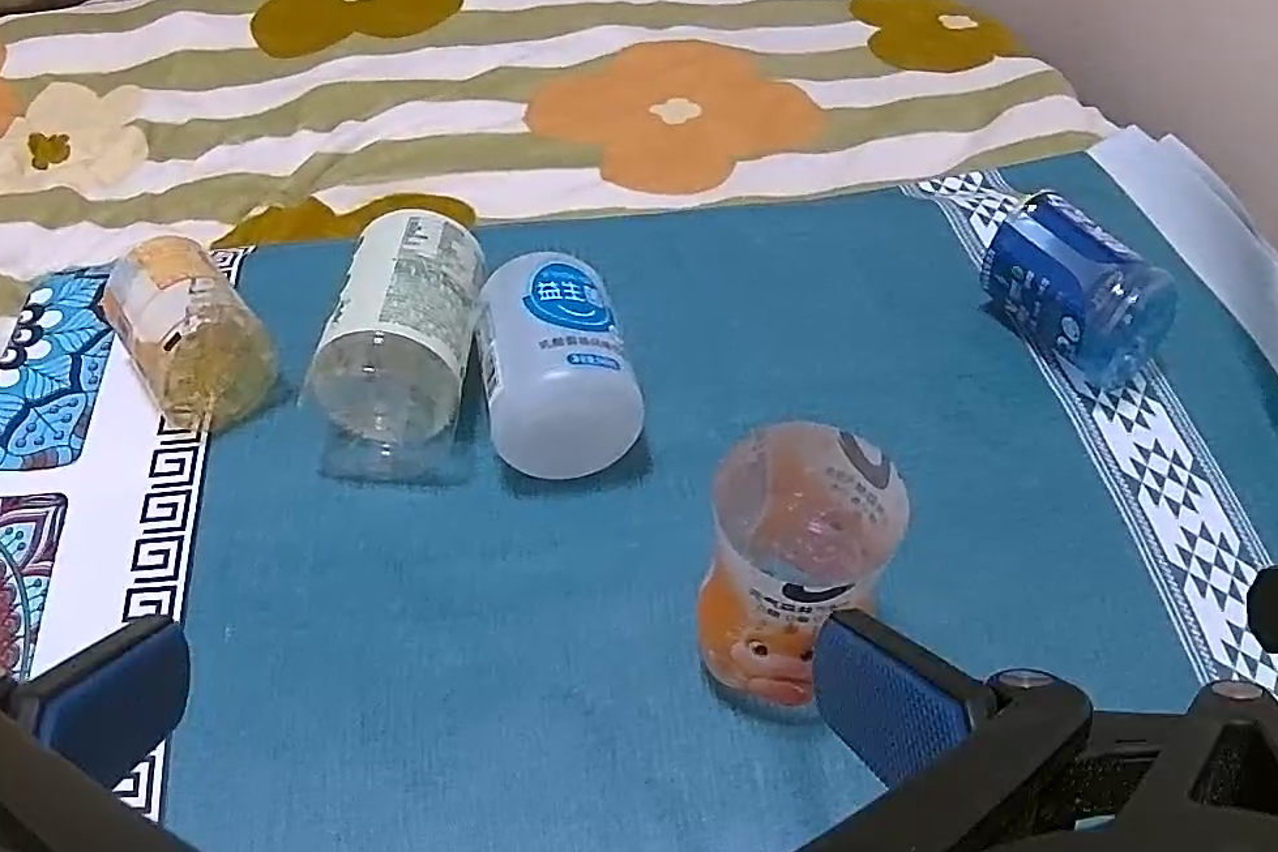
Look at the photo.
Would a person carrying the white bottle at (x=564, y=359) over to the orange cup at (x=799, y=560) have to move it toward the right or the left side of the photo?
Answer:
Right
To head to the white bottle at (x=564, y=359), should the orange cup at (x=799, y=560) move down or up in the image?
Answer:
Up
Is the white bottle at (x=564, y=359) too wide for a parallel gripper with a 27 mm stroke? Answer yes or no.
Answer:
Yes
